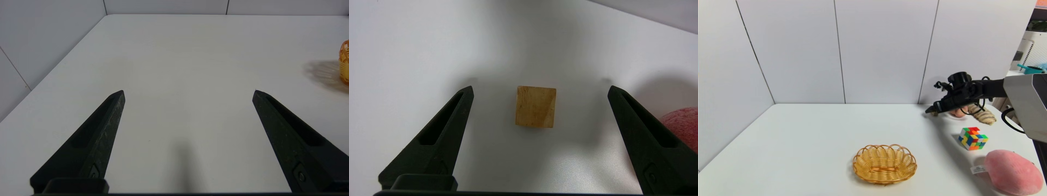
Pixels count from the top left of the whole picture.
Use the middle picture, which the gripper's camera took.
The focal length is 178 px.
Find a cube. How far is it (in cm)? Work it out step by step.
Location: (535, 106)
Edges: (534, 127), (536, 87)
Size in pixels = sqrt((536 - 534)**2 + (127 - 87)**2) = 40 px
Real size ~ 2.7 cm
Depth = focal length * real size / size in pixels = 178 * 2.7 / 40 = 12.0 cm
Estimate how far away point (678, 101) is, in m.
0.13
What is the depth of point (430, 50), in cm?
14.7
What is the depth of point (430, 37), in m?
0.15
